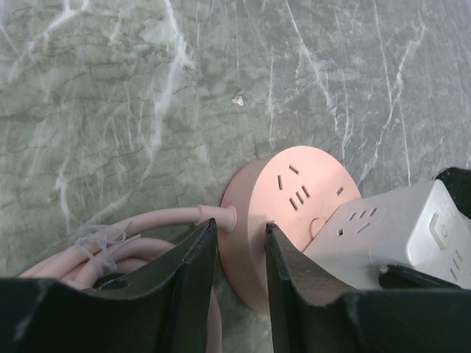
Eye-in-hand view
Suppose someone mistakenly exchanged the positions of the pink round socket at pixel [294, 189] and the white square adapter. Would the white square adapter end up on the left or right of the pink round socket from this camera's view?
Left
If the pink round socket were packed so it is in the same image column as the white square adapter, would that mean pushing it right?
Yes
